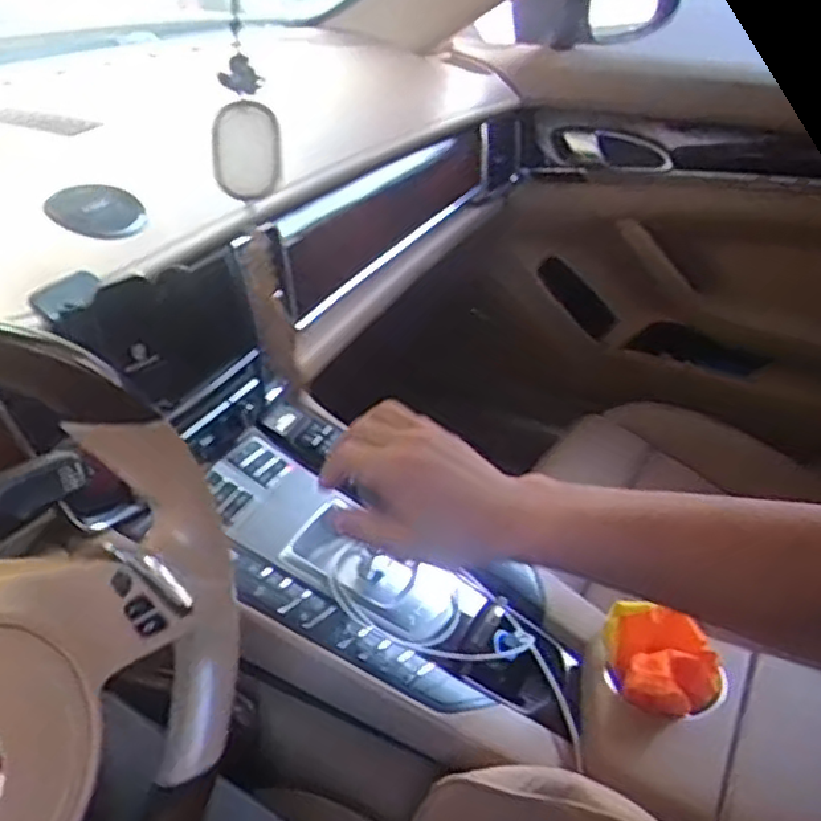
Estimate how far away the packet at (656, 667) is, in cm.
68.7
